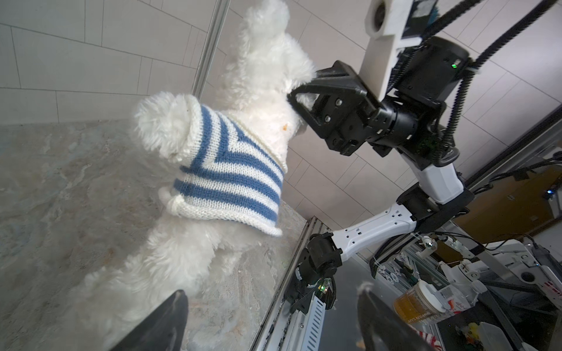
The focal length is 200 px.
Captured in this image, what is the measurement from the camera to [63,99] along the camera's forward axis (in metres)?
0.525

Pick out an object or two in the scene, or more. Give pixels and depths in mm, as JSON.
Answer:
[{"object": "fluffy paw", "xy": [158, 121], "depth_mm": 130}, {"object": "hem", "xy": [227, 215], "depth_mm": 146}]

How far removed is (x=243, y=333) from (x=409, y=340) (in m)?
0.421

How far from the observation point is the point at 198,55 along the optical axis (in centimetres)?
78.6

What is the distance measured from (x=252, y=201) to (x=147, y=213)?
42.7cm

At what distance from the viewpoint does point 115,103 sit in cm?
63.8

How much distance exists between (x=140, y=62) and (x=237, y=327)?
0.765m

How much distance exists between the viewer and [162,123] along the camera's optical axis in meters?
0.131

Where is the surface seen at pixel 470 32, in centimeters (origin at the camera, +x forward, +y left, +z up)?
(52.4, -53.2, 38.6)

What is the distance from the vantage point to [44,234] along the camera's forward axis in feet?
1.138

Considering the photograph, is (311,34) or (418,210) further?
(311,34)

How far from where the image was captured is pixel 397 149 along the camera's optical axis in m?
0.317

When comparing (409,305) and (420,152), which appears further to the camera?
(409,305)

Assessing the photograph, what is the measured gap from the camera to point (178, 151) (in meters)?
0.136

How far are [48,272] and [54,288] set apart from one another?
29 millimetres

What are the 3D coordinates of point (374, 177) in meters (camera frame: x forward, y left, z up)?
(0.723, -0.383, 0.030)

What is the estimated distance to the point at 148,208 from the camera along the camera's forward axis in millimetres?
484
